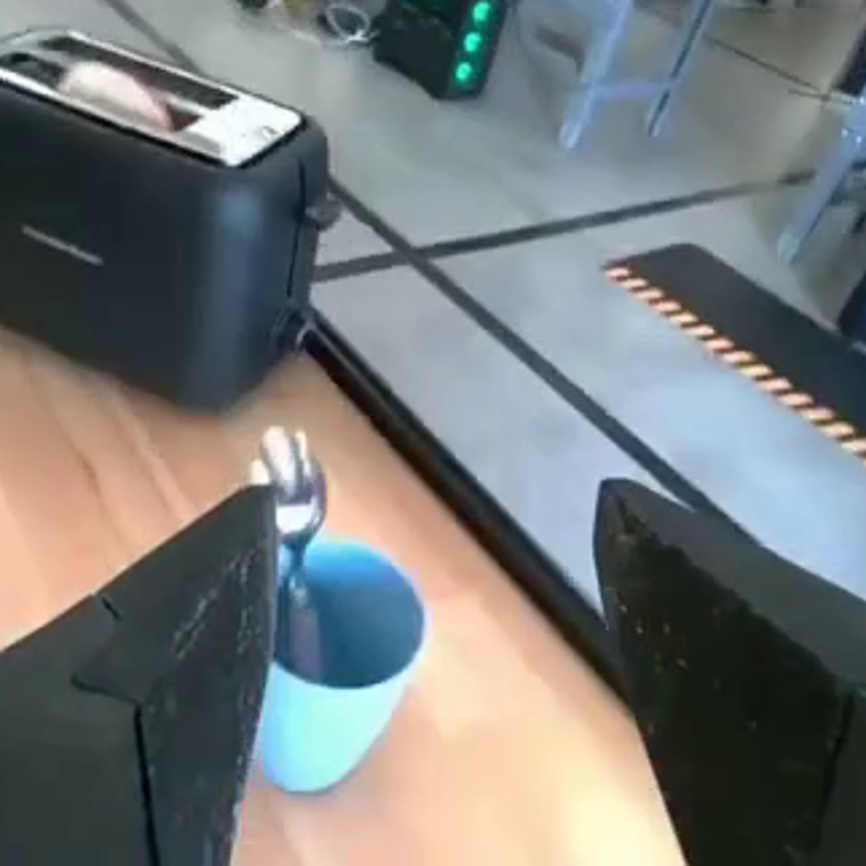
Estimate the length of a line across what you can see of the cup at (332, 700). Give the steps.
True size ≈ 11.5 cm
Edge pixels: (305, 793), (377, 554)
Size in the image = √((377 − 305)² + (793 − 554)²) = 250 px
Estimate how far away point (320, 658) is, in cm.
39.5
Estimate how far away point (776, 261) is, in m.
2.984
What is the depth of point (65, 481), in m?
0.521
